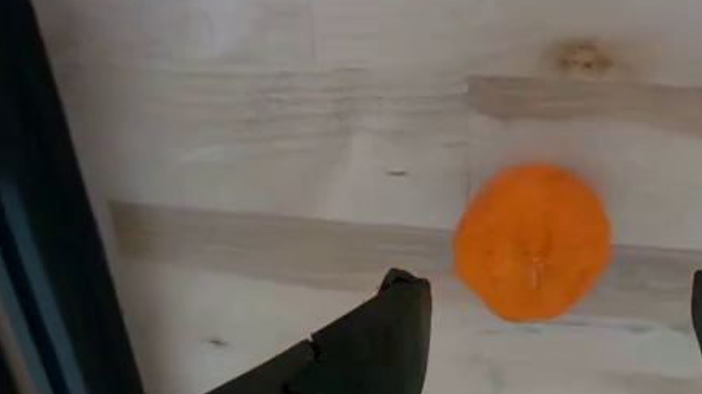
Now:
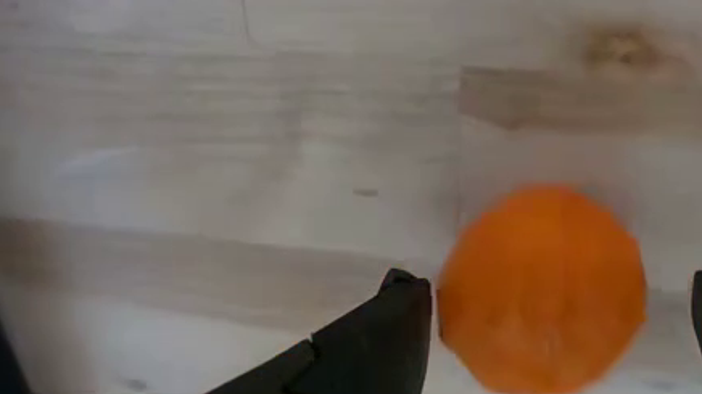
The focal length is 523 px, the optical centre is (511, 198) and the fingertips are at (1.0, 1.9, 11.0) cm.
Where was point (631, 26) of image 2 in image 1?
[589, 39]
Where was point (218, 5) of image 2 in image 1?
[294, 37]
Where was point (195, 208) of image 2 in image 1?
[270, 190]
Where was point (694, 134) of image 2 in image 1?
[643, 119]
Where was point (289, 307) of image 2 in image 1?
[336, 271]
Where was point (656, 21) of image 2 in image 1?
[606, 35]
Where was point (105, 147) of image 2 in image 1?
[206, 145]
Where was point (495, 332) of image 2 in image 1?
[495, 285]
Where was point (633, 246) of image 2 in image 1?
[602, 210]
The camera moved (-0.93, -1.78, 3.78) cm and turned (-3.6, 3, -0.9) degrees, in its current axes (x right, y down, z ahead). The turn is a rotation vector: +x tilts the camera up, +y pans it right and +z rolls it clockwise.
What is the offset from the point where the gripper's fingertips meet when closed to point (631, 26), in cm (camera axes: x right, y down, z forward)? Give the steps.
In image 1: (589, 39)
Lens distortion: small
With the camera's turn undone = (589, 39) rotated by (3.6, -3, 0.9) degrees = (565, 5)
Shift in x = 565 - 631 = -66 px
Pixels from centre = 565 - 511 = 54 px
Depth = (focal length × move right - pixels from centre × move ahead) / shift = (523 × (-0.93) - 54 × 3.78) / (-66) = (-486.39 - 204.12) / (-66) = -690.51 / (-66) = 10.5 cm
Right of the camera = (x - centre x) × depth / focal length = (631 - 511) × 10.5 / 523 = 2.4 cm
Down from the camera = (y - centre y) × depth / focal length = (26 - 198) × 10.5 / 523 = -3.5 cm
Offset = (right, down, depth) - fingertips = (2.4, -3.5, 10.5) - (1.0, 1.9, 11.0) = (1.4, -5.4, -0.5) cm
Between the fingers? no
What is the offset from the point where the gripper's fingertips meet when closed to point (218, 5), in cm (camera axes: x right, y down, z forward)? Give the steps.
In image 1: (294, 37)
Lens distortion: small
With the camera's turn undone = (294, 37) rotated by (3.6, -3, 0.9) degrees = (259, -8)
Shift in x = 259 - 218 = 41 px
Pixels from centre = 259 - 511 = -252 px
Depth = (focal length × move right - pixels from centre × move ahead) / shift = (523 × (-0.93) - (-252) × 3.78) / 41 = (-486.39 - (-952.56)) / 41 = 466.17 / 41 = 11.4 cm
Right of the camera = (x - centre x) × depth / focal length = (218 - 511) × 11.4 / 523 = -6.4 cm
Down from the camera = (y - centre y) × depth / focal length = (5 - 198) × 11.4 / 523 = -4.2 cm
Offset = (right, down, depth) - fingertips = (-6.4, -4.2, 11.4) - (1.0, 1.9, 11.0) = (-7.4, -6.1, 0.4) cm
Between the fingers? no
